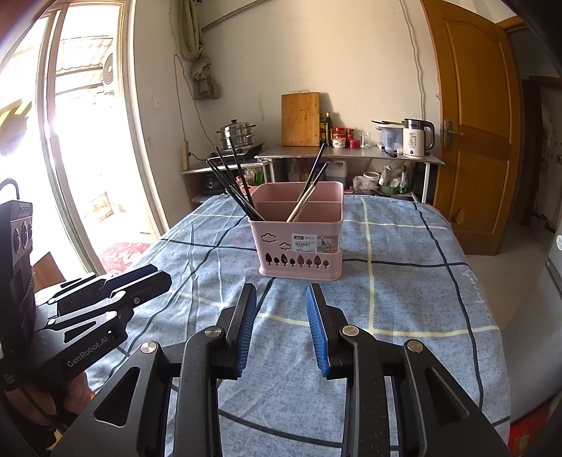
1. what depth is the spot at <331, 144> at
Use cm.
Roughly 154.0 cm.
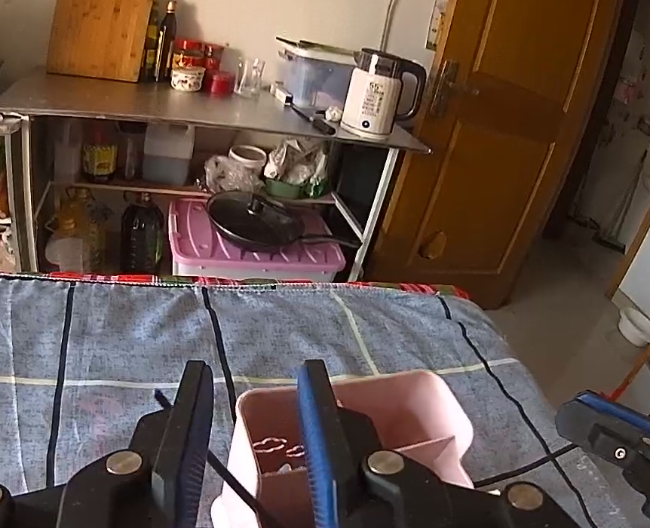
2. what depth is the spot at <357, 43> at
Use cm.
Roughly 155.5 cm.
